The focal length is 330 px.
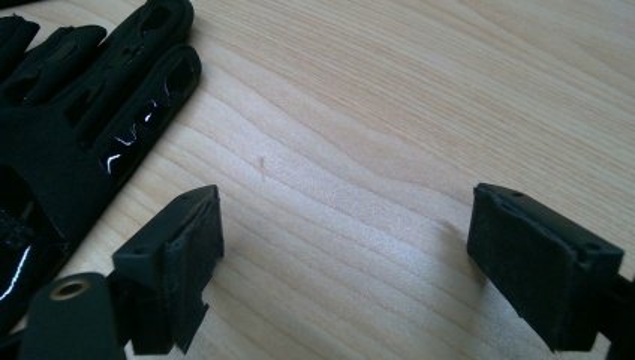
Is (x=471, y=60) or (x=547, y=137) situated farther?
(x=471, y=60)

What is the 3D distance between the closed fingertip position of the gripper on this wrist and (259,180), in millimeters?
30

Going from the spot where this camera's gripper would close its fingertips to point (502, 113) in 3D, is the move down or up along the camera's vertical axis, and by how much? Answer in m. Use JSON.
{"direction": "up", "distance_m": 0.033}

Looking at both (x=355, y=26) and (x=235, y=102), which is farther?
(x=355, y=26)

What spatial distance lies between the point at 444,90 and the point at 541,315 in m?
0.098

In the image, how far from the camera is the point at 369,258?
10.2 centimetres

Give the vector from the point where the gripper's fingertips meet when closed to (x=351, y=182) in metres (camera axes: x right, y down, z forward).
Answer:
(0.003, -0.006, 0.003)

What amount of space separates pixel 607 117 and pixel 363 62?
0.333ft

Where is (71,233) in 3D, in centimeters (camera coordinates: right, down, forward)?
(-7.7, 1.7, 10.1)

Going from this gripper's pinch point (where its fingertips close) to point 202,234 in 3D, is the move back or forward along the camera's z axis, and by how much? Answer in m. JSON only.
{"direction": "back", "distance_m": 0.036}

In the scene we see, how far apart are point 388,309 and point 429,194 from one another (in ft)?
0.137

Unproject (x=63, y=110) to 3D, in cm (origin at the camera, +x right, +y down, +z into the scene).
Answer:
(-9.1, -2.5, 11.6)

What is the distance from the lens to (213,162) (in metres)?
0.119

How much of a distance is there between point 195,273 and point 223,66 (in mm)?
101

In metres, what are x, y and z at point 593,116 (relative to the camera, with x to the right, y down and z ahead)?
(0.112, -0.026, 0.131)

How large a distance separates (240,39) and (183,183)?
0.077 m

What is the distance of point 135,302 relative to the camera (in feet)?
0.197

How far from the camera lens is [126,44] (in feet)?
0.433

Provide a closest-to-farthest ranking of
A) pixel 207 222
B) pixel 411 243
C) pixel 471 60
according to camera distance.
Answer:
pixel 207 222 < pixel 411 243 < pixel 471 60

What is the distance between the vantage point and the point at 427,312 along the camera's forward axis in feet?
0.311

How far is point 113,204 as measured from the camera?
111 millimetres

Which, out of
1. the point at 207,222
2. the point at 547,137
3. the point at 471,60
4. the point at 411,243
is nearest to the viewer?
the point at 207,222

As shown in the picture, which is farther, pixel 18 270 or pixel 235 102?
pixel 235 102

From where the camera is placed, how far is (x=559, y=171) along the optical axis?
0.388 feet

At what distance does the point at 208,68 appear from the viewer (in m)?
0.142

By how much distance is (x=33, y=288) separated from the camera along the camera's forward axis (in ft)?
0.314

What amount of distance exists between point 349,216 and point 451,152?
47 millimetres
